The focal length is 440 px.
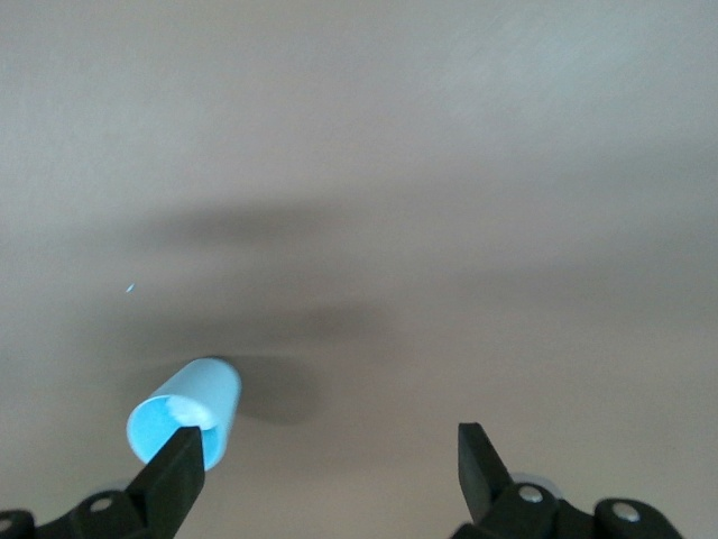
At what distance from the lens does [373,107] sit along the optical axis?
0.34 m

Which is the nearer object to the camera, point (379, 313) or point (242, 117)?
point (242, 117)

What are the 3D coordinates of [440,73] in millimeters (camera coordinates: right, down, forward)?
(61, -153, 335)

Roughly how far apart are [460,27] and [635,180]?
188mm

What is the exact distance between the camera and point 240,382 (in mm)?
418

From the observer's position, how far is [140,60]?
0.34 metres

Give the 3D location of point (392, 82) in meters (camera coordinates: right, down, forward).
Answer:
(0.024, -0.147, 0.337)

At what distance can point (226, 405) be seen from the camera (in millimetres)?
370

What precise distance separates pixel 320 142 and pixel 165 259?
0.17 m

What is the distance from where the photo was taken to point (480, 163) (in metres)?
0.35

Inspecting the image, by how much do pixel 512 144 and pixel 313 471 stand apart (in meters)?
0.37

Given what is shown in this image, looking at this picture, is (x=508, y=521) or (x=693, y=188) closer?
(x=508, y=521)

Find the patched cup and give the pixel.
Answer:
(189, 410)

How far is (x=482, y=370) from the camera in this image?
40.8cm

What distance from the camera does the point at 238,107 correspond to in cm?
34.5

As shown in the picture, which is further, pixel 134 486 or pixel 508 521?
pixel 134 486

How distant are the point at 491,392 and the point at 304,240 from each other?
0.23 meters

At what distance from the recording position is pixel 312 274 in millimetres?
385
